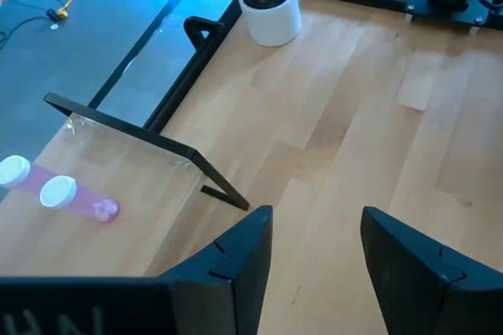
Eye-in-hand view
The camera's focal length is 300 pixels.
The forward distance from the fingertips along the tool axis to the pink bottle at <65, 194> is 118 mm.
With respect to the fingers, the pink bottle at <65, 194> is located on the left.
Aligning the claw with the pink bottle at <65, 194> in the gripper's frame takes 188 mm to the left and 44 mm down.
